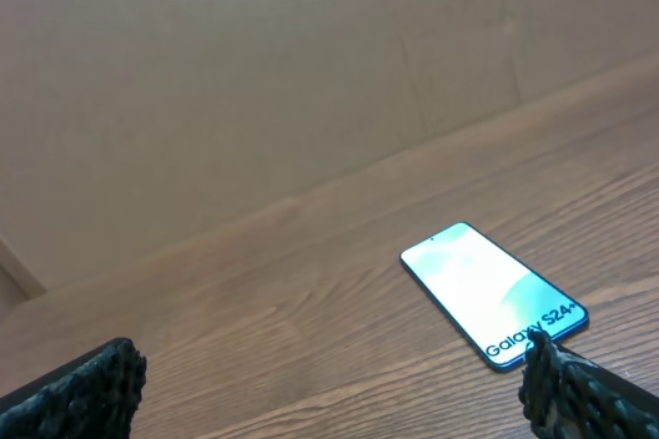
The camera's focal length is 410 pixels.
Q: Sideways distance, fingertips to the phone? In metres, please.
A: Right by 0.122 metres.
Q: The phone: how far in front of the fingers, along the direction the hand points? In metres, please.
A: 0.175 metres.
